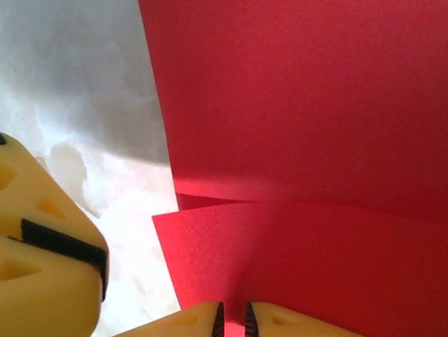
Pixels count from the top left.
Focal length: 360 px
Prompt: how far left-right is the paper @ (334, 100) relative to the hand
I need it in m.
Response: right 0.017

